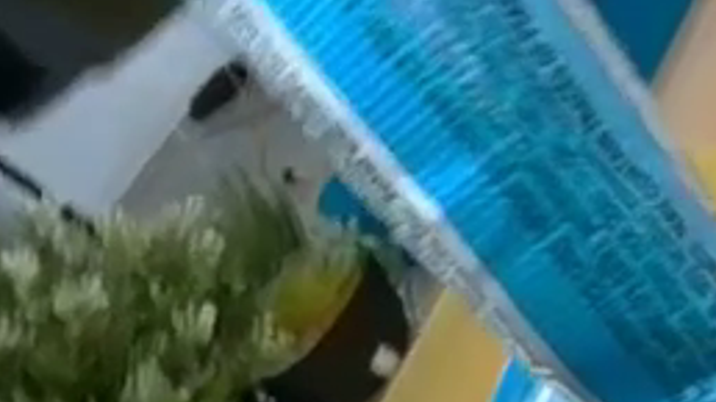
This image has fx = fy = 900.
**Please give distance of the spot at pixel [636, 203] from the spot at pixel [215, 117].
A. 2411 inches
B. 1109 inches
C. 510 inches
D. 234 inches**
D

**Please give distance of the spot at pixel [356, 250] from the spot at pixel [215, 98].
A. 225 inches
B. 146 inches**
A

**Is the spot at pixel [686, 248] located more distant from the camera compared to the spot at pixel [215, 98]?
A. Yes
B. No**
B

